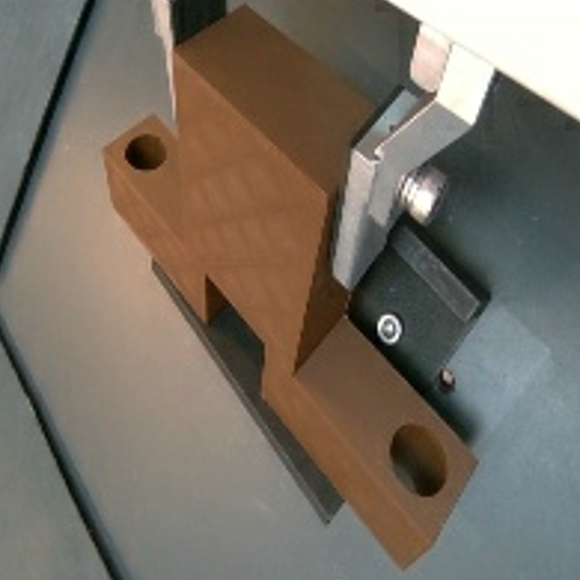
Check whether the distance from the camera to point (227, 206) is below 200 mm.
a) Yes
b) No
a
Who's closer to the camera, point (292, 176) or point (123, 260)?
a) point (292, 176)
b) point (123, 260)
a
how far away is point (58, 438) from the camera in this shot
a) 104 mm
b) 60 mm
c) 310 mm
d) 179 mm
c
Tell me the distance from the viewpoint to point (25, 120).
a) 569 mm
b) 158 mm
c) 300 mm
d) 83 mm
c
How far off is point (316, 144) from whoever took this picture?
a) 67 mm
b) 20 mm
c) 123 mm
d) 37 mm
c
In three-dimensional space, how far apart are point (227, 206) and point (25, 120)?
a) 152 mm
b) 231 mm
b
What's the range from the camera to point (406, 46)?
a) 202 mm
b) 58 mm
c) 378 mm
d) 109 mm
a
